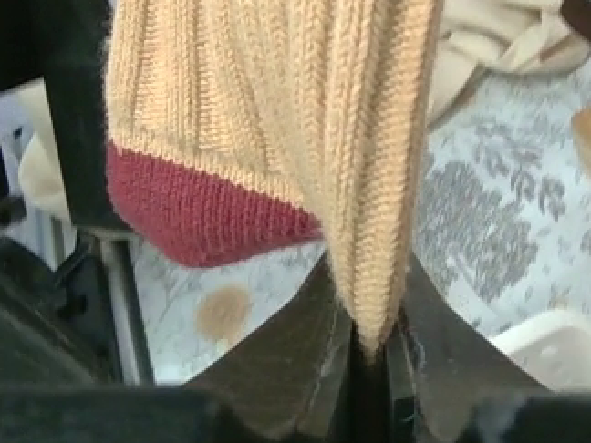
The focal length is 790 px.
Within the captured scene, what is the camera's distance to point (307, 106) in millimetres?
97

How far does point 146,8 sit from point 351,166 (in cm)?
4.9

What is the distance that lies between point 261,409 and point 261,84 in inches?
2.06

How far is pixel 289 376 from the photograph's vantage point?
0.273 feet

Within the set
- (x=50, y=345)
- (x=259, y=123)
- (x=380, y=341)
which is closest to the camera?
(x=380, y=341)

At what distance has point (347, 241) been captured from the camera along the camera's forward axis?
0.322 ft

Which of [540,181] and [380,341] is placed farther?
[540,181]

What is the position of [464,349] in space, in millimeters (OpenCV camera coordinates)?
(19, 15, 90)

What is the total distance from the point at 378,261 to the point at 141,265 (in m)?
0.502

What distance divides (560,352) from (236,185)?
0.852 feet

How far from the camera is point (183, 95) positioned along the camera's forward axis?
0.125 m

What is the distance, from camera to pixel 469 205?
0.492m

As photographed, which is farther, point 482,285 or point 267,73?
point 482,285

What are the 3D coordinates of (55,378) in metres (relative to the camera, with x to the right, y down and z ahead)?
(-0.049, 0.032, 0.173)

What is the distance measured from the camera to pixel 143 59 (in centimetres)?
12.7

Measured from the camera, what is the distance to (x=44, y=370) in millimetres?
172

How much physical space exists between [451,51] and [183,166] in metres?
0.438

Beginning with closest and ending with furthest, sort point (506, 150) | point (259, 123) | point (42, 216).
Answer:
point (259, 123) → point (506, 150) → point (42, 216)

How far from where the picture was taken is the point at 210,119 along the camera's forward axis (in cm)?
12.4

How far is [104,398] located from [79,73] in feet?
0.765

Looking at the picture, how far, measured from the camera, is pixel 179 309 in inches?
21.44

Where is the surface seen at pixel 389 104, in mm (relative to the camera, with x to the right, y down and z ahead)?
(11, -13, 89)
